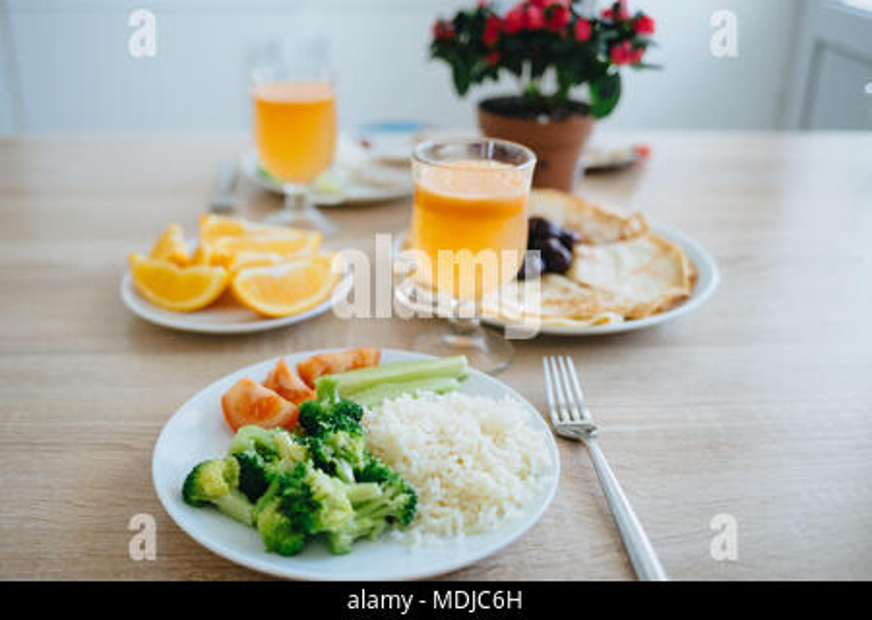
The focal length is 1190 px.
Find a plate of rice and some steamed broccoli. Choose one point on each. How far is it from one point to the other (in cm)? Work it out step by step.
Plate of rice: pixel (427, 446), depth ~ 70.9 cm
Steamed broccoli: pixel (307, 483), depth ~ 65.7 cm
Gap in the image plane ~ 6.7 cm
Depth gap = 70.9 - 65.7 = 5.2 cm
Total distance = sqrt(gap in the image plane**2 + depth gap**2) = sqrt(6.7**2 + 5.2**2) = 8.5 cm
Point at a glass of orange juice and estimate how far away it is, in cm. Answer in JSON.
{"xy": [469, 237], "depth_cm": 87.6}
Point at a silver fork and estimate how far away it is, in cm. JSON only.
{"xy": [586, 433], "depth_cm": 78.1}
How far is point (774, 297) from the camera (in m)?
1.001
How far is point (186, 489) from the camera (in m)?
0.679
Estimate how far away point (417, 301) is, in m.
0.954
